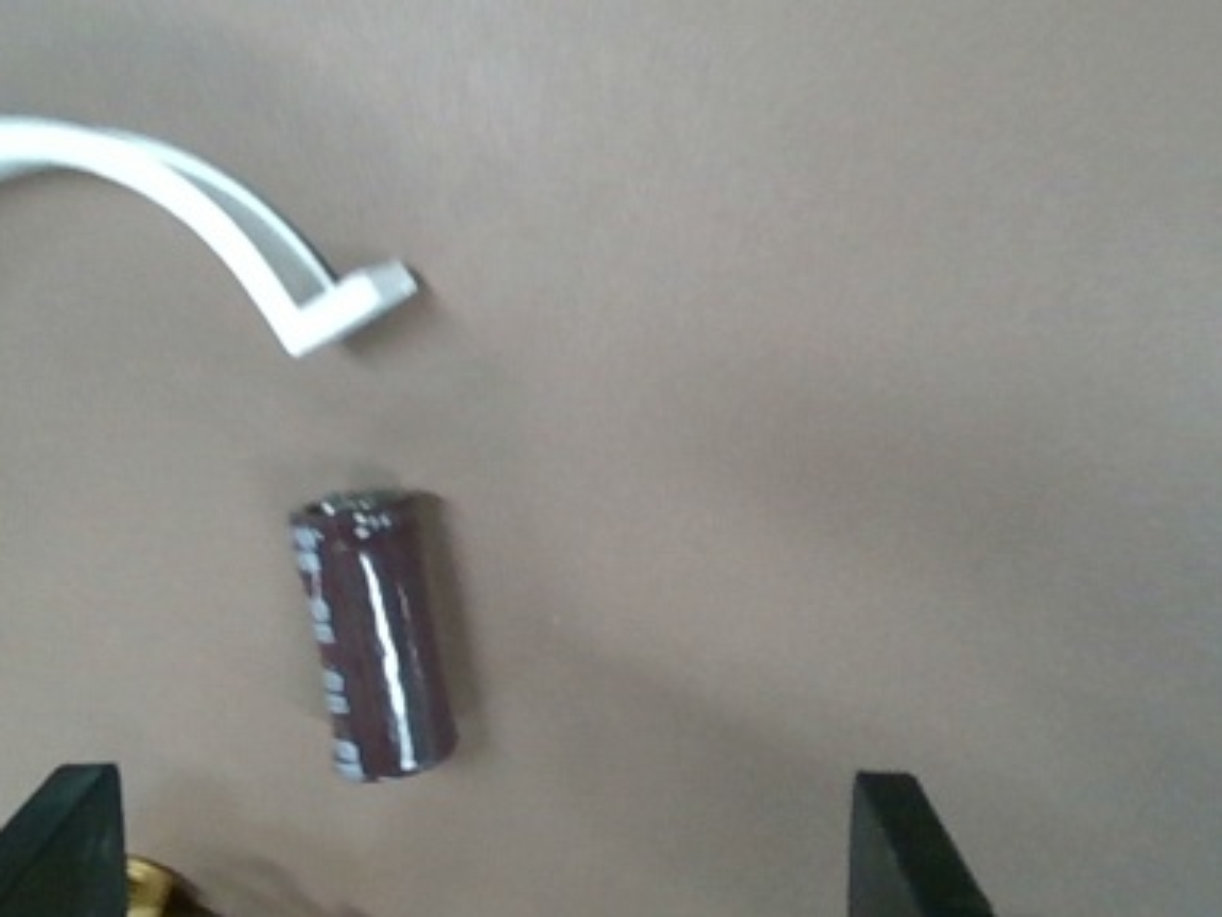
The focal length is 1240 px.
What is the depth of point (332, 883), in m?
0.311
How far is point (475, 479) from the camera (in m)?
0.293
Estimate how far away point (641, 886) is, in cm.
29.6
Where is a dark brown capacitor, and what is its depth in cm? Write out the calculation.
Pixel: (383, 635)
Edges: (356, 492), (391, 779)
Apparent size = √((391 − 356)² + (779 − 492)²) = 289 px
Physical size ≈ 6.6 cm
Distance = focal length × physical size / apparent size = 1240 × 6.6 / 289 = 28.3 cm
